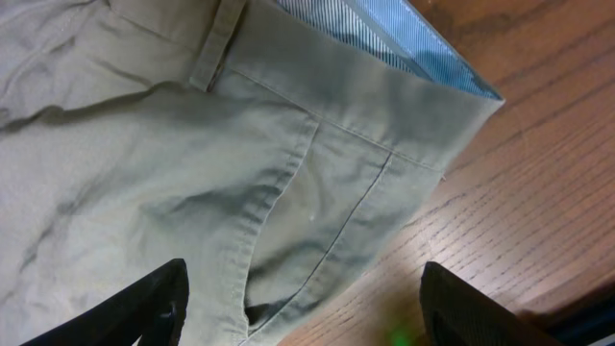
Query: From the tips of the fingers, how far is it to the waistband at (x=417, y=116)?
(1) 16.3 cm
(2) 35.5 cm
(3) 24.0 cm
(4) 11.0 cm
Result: 4
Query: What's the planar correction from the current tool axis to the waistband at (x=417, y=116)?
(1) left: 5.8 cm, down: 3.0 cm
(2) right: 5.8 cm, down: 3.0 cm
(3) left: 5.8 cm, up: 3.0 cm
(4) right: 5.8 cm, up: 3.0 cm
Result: 4
